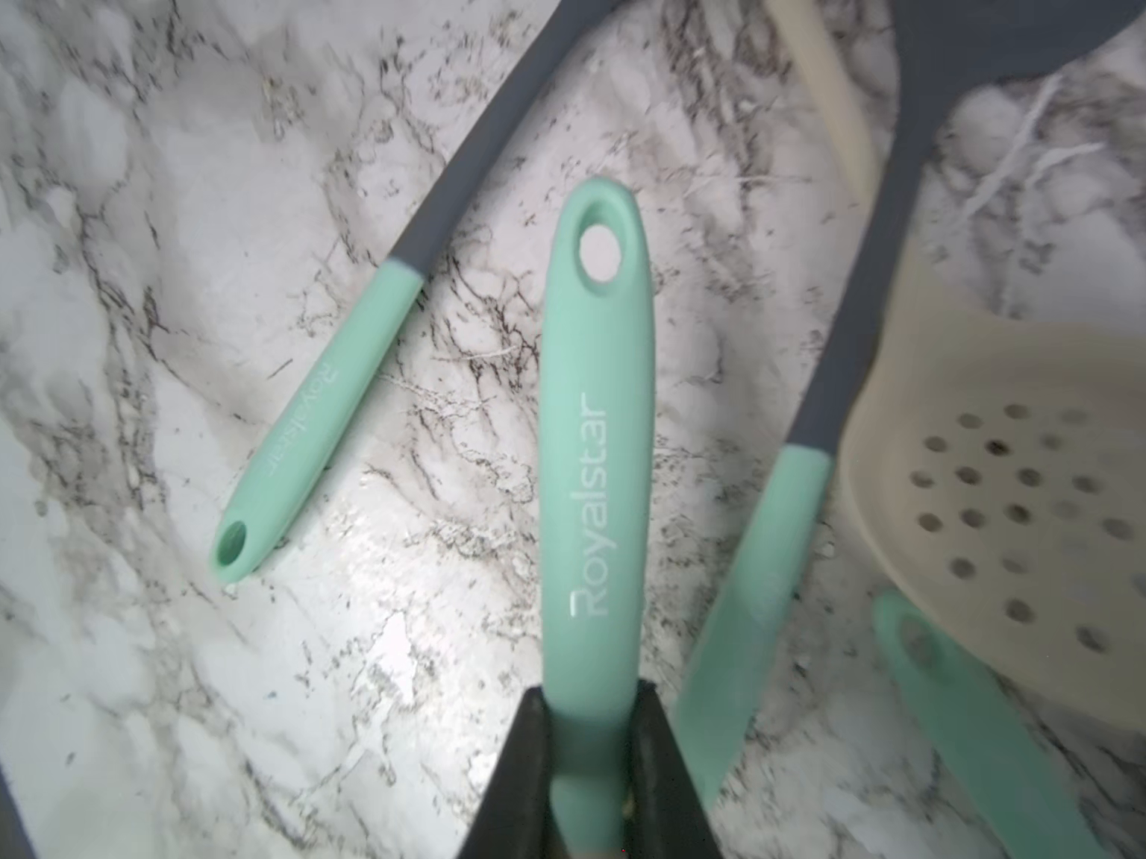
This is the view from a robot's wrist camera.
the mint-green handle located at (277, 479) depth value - 0.151 metres
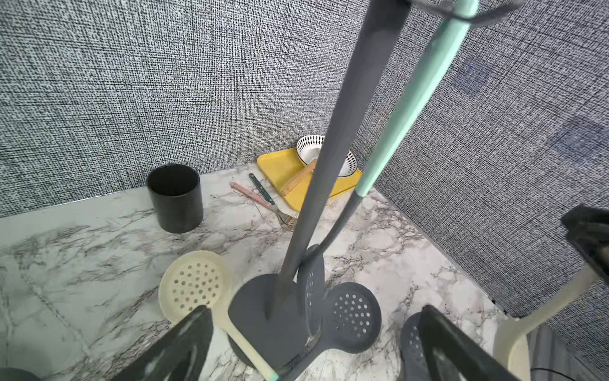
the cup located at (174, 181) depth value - 0.402 metres
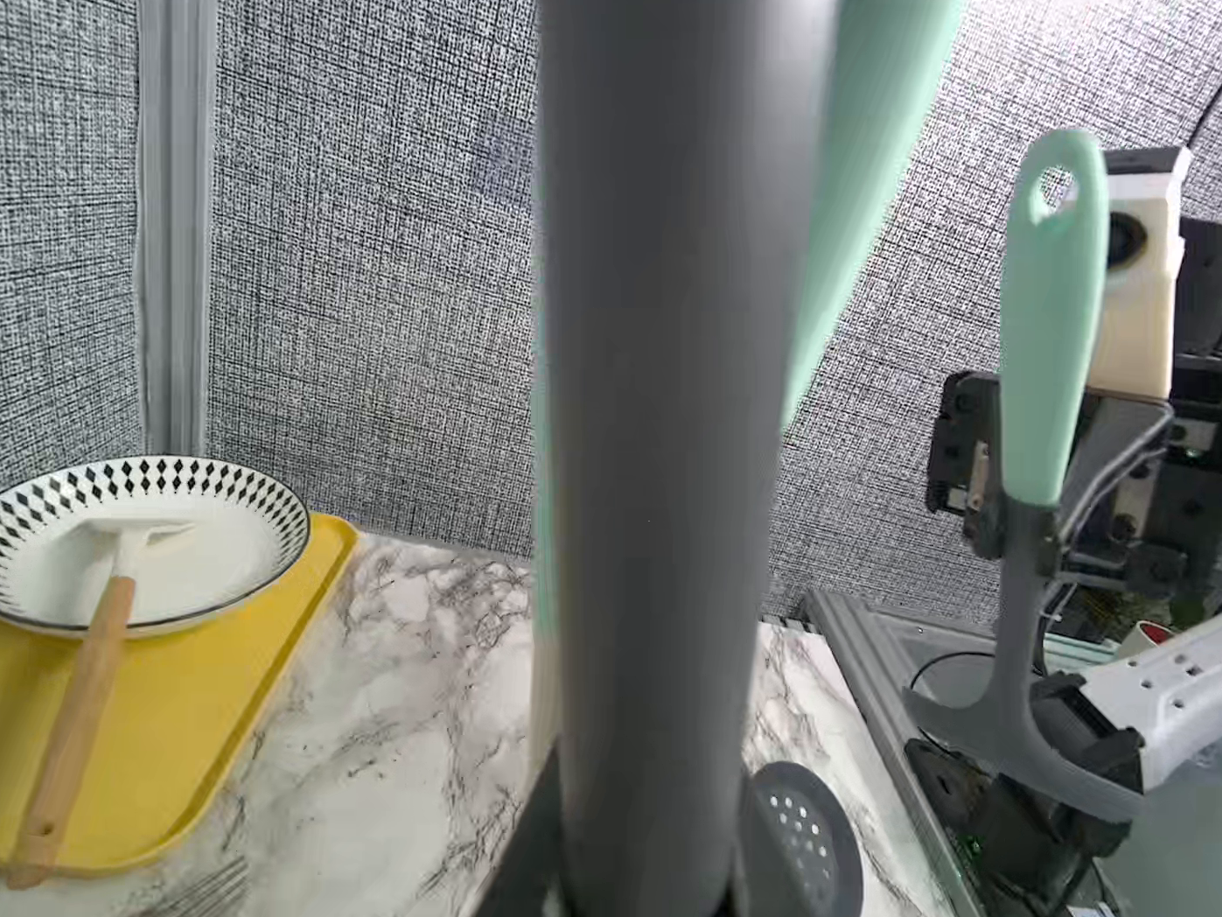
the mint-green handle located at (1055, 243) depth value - 0.136 metres
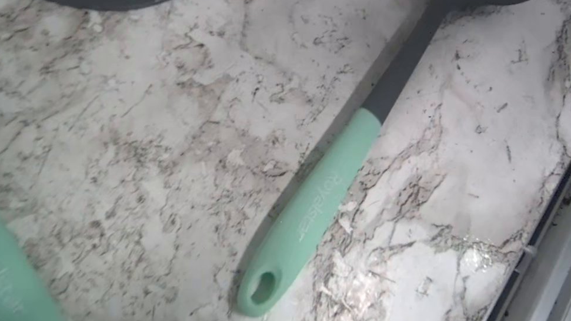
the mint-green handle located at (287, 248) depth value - 0.170 metres
